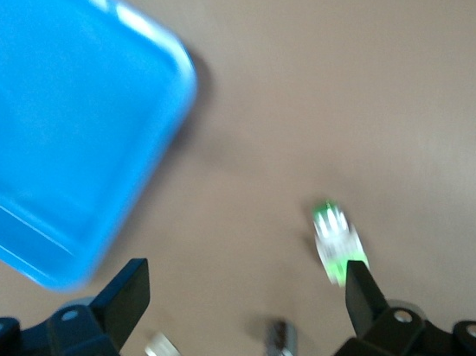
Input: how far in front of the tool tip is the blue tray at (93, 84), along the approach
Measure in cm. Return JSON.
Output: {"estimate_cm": 16.1}
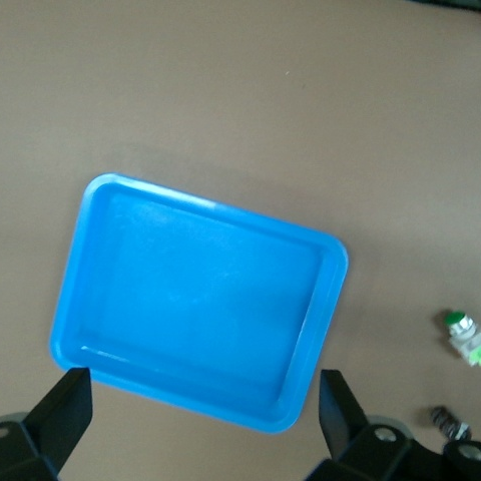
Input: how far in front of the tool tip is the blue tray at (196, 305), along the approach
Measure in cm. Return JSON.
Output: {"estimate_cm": 34.5}
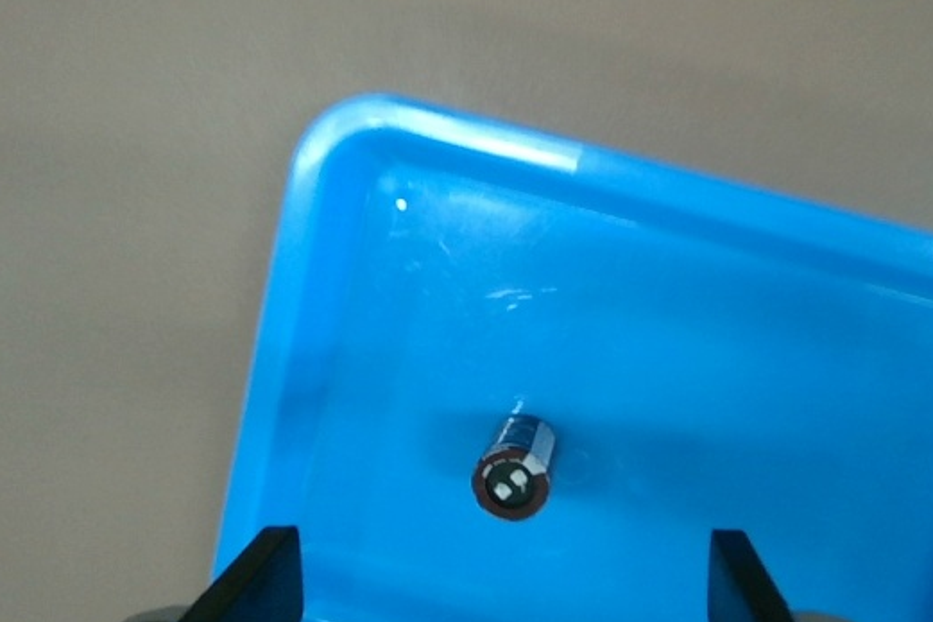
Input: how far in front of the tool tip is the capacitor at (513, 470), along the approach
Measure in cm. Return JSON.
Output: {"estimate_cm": 9.9}
